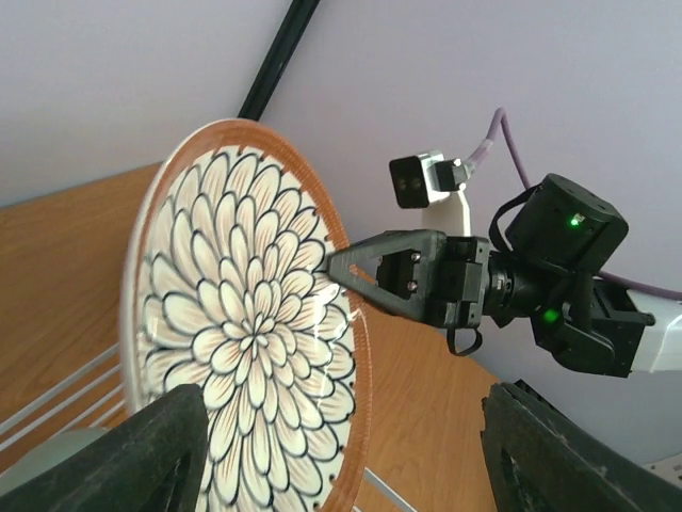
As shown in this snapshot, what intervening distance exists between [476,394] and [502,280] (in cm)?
43.9

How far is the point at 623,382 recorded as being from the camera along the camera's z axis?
72.6 centimetres

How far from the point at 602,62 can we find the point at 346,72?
0.382 meters

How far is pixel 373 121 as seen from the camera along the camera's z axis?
2.386 ft

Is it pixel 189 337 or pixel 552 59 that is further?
pixel 552 59

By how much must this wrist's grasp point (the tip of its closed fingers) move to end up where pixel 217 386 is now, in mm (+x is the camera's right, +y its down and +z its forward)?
(-52, 20, 82)

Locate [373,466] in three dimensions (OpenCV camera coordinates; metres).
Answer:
(0.043, 0.248, 0.492)

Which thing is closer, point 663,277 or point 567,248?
point 567,248

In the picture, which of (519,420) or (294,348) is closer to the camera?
(519,420)

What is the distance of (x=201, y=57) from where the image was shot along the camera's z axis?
1.894ft

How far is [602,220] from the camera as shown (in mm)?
304

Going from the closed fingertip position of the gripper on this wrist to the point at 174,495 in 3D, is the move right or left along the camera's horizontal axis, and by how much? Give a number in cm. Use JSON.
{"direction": "left", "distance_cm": 3.3}

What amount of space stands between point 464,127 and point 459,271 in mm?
465

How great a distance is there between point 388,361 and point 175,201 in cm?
53.0

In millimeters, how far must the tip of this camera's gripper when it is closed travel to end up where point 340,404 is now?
168

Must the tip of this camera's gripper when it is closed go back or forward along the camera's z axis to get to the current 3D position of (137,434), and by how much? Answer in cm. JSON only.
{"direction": "back", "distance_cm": 2.6}

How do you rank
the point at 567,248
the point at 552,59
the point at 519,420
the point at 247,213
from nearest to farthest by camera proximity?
1. the point at 519,420
2. the point at 247,213
3. the point at 567,248
4. the point at 552,59

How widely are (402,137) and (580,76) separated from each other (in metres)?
0.273

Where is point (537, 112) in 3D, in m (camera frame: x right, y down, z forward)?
(0.301, -0.218, 0.622)

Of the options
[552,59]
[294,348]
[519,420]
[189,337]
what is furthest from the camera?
[552,59]

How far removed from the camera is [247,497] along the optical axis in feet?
0.582

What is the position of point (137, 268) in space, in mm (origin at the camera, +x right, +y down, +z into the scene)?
(-57, 3, 118)

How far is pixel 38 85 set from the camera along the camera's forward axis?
15.88 inches

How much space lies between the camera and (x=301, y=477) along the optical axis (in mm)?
210

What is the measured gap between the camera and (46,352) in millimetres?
385

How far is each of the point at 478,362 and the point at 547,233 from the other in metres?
0.556

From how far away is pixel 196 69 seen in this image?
586mm
